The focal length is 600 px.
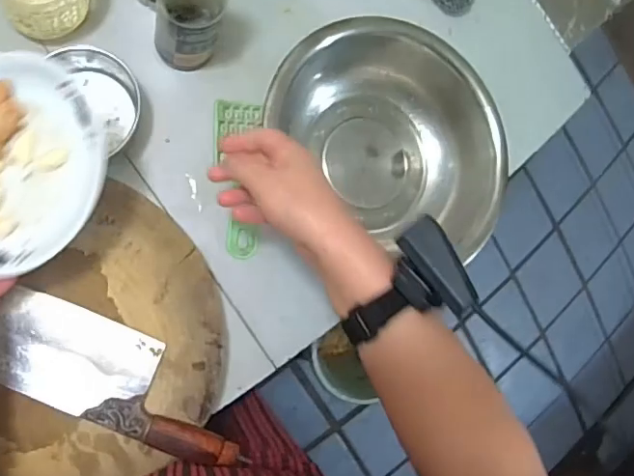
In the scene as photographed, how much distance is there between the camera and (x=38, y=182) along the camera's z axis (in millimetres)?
452

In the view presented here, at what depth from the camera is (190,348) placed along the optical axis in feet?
1.86

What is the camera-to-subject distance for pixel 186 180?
641 millimetres

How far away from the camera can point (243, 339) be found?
0.64 m

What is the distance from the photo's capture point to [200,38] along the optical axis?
0.56 metres

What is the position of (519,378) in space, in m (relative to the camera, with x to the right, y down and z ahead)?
(0.646, 0.405, 1.721)

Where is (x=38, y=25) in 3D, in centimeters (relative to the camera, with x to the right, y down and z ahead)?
(-26.9, -22.2, 52.8)

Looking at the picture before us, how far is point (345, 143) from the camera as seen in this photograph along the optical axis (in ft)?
2.27

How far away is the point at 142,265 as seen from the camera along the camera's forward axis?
55.8 centimetres

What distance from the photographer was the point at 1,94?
17.57 inches

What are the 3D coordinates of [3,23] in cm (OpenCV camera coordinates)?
(-36.4, -27.1, 61.7)

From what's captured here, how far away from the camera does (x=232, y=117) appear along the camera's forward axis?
63.5cm

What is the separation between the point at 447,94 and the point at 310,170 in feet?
0.93
